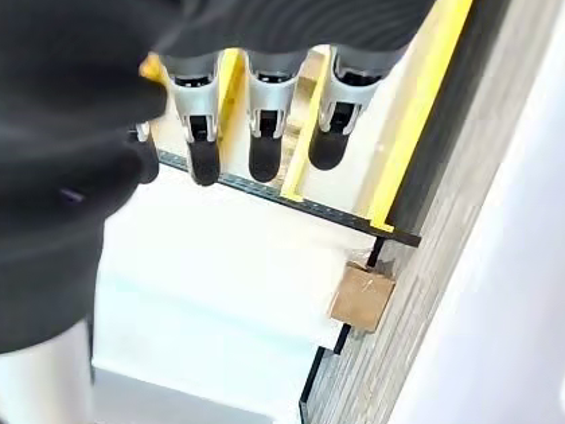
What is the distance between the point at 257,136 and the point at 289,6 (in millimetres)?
112

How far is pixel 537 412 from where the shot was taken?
220 mm

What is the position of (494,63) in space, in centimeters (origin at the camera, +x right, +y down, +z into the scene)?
(60.7, -42.3, 133.2)

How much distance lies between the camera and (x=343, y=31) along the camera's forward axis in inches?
3.31

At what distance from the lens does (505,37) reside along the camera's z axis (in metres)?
1.308

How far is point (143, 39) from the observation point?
0.179 feet

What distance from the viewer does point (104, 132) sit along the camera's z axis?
53 mm

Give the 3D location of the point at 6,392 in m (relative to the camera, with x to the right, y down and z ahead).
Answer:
(-0.042, 0.028, 0.060)

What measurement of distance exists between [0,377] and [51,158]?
0.036m

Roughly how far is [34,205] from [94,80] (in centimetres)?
1.7

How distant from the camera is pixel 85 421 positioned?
7.5 cm

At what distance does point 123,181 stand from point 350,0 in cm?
4.9

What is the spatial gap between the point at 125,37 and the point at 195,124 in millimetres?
112

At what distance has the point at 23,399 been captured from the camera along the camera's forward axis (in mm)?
62

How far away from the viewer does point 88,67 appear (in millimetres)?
48

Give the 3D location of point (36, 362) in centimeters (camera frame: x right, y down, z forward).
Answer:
(-3.8, 2.3, 6.1)

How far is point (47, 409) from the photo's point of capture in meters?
0.066
